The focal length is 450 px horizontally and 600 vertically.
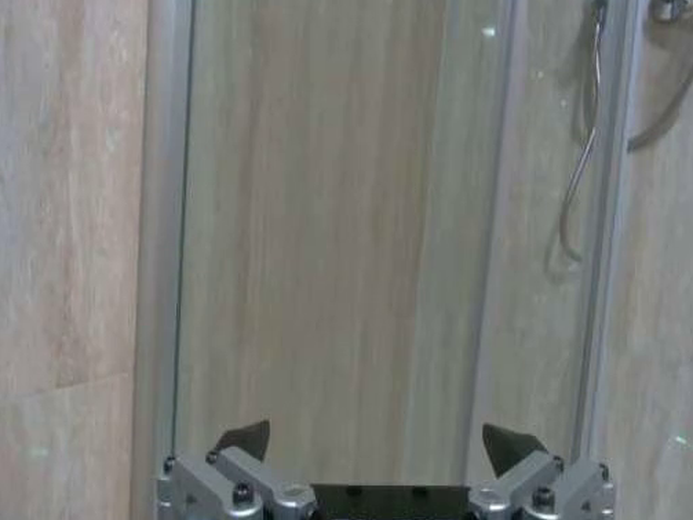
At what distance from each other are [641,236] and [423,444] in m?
0.673

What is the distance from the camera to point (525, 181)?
1126mm

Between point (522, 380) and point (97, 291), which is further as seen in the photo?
point (522, 380)

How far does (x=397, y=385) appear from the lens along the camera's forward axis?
1.139 meters

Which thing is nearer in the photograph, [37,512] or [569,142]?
[37,512]

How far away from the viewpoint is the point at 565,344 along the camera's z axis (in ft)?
3.544

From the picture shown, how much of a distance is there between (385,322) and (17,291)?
74.0 centimetres

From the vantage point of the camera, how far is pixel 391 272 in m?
1.075

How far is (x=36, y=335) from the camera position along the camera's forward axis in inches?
19.26

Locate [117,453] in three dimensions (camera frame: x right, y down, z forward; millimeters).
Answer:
(-291, 185, 572)

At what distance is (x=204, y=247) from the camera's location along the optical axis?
64.0cm

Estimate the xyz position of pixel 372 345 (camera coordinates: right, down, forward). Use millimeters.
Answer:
(61, 145, 1017)

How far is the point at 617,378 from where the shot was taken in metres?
1.022

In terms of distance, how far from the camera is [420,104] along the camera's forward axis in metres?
1.115

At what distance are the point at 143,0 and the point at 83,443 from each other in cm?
40.2

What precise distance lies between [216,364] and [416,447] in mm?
764

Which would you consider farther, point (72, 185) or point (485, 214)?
point (485, 214)

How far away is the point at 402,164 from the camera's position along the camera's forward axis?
3.524ft

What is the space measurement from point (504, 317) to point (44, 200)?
999mm

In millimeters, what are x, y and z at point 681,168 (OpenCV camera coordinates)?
(732, -148, 970)
